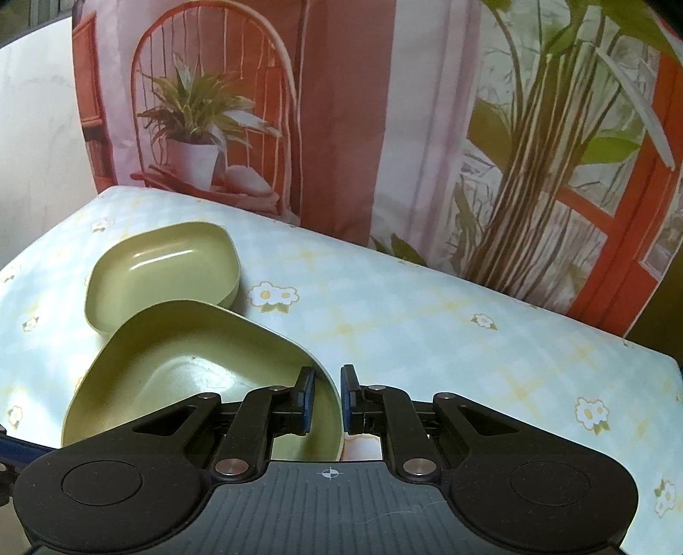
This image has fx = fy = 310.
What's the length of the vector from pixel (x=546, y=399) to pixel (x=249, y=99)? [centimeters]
48.0
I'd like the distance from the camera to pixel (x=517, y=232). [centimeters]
30.8
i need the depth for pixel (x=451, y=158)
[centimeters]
30.2
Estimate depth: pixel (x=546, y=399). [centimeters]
20.5
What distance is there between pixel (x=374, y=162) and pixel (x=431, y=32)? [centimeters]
17.3
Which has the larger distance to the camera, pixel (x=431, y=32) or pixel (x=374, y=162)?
pixel (x=374, y=162)
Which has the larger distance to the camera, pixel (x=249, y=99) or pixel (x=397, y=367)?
pixel (x=249, y=99)
